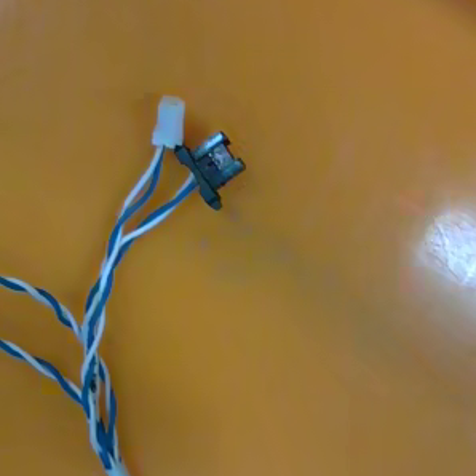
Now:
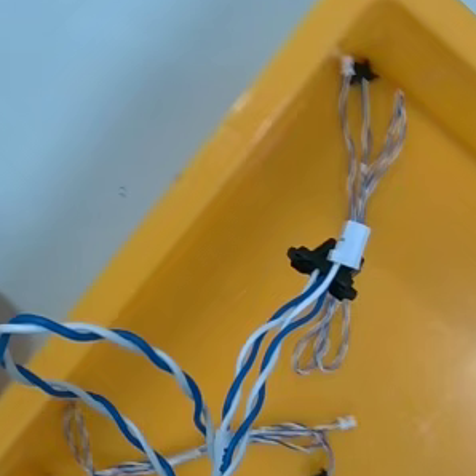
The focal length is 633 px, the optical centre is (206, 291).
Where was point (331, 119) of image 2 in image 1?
out of view
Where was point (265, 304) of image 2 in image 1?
out of view
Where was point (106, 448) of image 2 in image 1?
out of view
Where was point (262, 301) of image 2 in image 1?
out of view
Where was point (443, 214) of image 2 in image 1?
out of view
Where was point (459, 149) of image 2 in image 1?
out of view
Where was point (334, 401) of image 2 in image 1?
out of view
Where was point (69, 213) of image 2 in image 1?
out of view
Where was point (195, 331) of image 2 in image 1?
out of view
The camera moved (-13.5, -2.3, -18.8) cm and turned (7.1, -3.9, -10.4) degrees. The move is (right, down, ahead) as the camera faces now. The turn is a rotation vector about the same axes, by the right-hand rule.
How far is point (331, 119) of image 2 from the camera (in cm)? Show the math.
Same point in image 1: out of view, so can't triangulate
Depth by eye ≈ 30.8 cm
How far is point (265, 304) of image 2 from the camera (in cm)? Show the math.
Same point in image 1: out of view, so can't triangulate
Depth by eye ≈ 32.0 cm
